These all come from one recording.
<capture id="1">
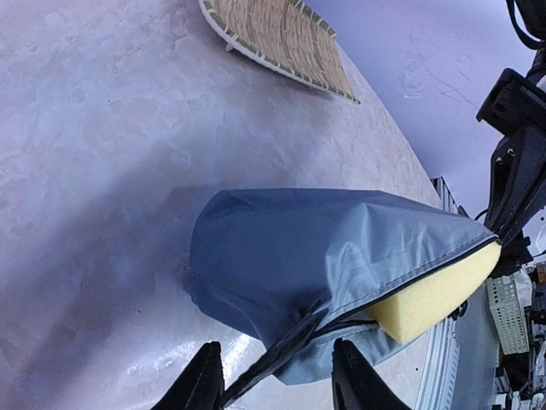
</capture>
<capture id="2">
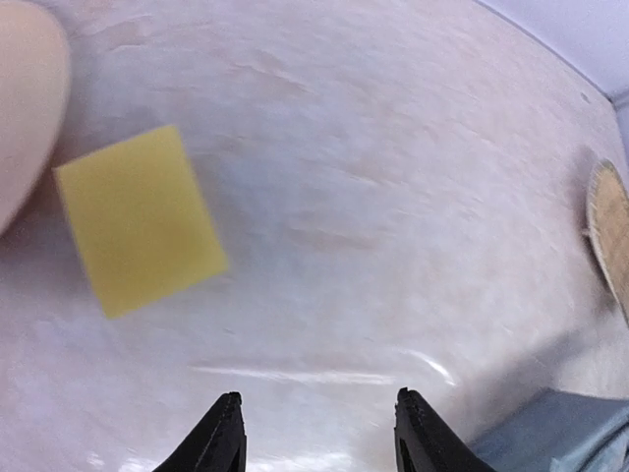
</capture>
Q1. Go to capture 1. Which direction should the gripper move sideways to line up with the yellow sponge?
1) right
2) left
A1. 1

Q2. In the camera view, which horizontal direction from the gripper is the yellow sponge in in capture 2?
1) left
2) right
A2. 1

